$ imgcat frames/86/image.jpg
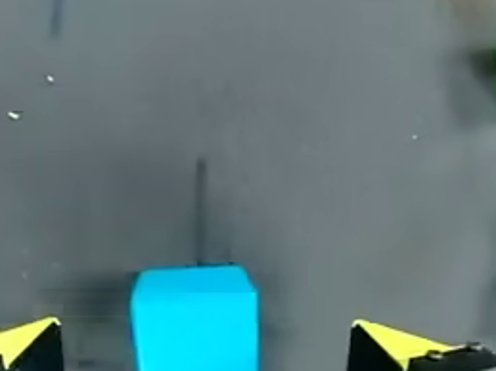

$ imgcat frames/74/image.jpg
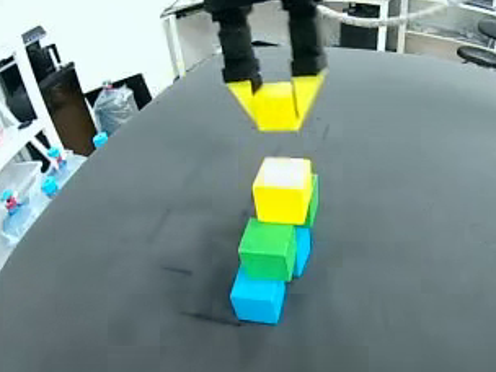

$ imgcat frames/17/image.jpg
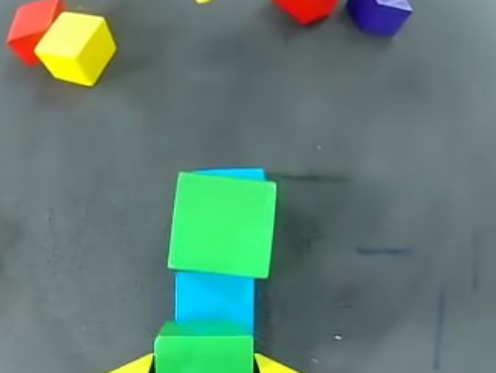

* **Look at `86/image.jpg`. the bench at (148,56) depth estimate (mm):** 114
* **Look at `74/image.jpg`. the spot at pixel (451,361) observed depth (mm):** 173
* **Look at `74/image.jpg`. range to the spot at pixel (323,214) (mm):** 303
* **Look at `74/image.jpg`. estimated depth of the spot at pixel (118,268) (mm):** 301
